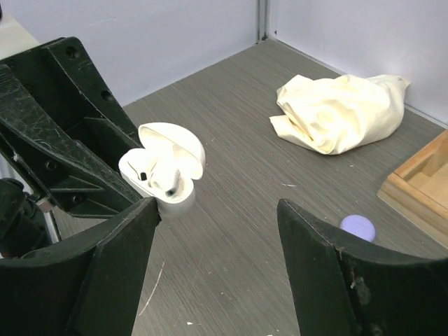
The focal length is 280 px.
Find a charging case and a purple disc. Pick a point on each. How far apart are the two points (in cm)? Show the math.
Charging case: at (157, 136), depth ≈ 15.3 cm
Purple disc: at (355, 224), depth ≈ 40.5 cm
Offset in the image plane ≈ 25.5 cm
Depth offset = 40.5 − 15.3 = 25.2 cm
Total distance = √(offset in the image plane² + depth offset²) = √(25.5² + 25.2²) = 35.9 cm
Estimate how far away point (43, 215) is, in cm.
49.2
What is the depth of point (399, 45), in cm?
55.9
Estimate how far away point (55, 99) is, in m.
0.177
